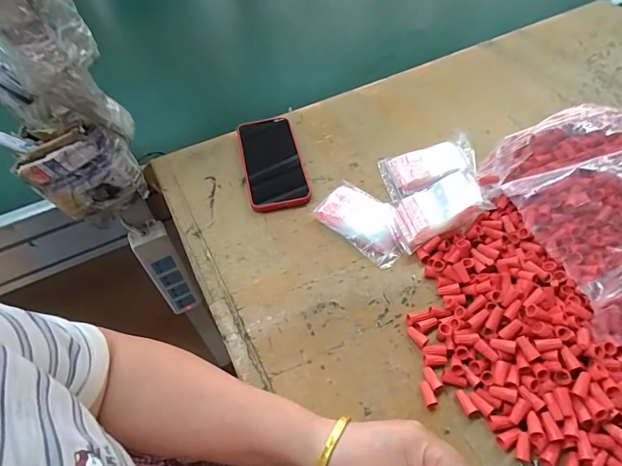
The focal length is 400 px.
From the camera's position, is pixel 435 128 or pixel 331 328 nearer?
pixel 331 328

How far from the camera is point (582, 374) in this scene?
0.348 meters

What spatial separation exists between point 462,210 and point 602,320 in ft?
0.542

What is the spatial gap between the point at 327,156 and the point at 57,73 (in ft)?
1.094

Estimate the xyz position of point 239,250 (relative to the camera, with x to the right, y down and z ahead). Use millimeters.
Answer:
(-86, 22, 484)

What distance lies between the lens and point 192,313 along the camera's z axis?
78.4cm

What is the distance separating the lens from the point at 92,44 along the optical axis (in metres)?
0.460

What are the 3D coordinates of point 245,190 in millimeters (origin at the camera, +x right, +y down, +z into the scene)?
(-91, -59, 550)

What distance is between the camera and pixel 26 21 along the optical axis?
0.381 m

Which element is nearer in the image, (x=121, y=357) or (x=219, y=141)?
(x=121, y=357)

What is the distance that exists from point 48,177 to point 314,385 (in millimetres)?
402

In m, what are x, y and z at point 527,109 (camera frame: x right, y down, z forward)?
(0.326, -0.187, 0.601)

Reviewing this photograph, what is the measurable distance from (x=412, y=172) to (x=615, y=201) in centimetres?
22.1

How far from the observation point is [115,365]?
0.333 metres

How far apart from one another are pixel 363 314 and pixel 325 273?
6.5 cm

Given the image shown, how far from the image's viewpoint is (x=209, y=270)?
463mm

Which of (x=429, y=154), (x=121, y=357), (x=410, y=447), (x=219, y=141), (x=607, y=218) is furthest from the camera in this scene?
(x=219, y=141)

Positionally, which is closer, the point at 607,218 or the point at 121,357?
the point at 121,357

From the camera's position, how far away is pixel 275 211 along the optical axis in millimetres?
513

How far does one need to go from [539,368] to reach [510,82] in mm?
458

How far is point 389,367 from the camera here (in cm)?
39.2

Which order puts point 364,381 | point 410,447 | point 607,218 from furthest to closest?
point 607,218
point 364,381
point 410,447

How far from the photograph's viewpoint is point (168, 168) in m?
0.575
